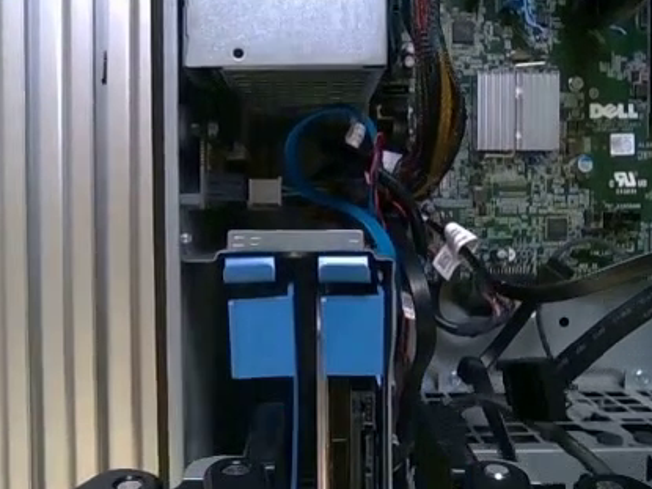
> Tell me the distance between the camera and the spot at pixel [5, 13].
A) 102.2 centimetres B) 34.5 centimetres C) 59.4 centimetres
B)
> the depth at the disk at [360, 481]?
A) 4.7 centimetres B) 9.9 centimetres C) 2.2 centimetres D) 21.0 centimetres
D)
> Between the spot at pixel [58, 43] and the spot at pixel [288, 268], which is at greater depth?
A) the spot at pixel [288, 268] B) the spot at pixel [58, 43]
B)
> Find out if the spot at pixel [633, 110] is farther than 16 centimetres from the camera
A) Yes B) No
A)
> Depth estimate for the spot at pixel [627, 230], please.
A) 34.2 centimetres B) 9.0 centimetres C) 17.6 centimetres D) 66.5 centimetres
A)
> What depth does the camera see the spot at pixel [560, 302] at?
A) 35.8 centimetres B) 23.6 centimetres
A)
